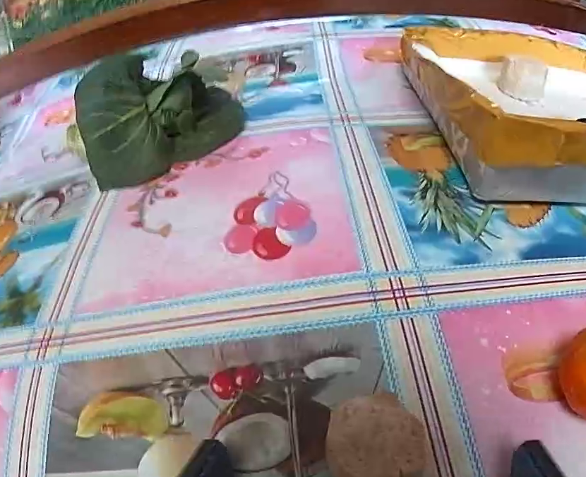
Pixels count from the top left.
**Can you tell how far the point at x=392, y=290 is from the camera?**
16 cm

**From where this photo was taken, how far away is the point at x=490, y=307?**
15 cm

**The point at x=208, y=25 or the point at x=538, y=245, farther from camera?**
the point at x=208, y=25

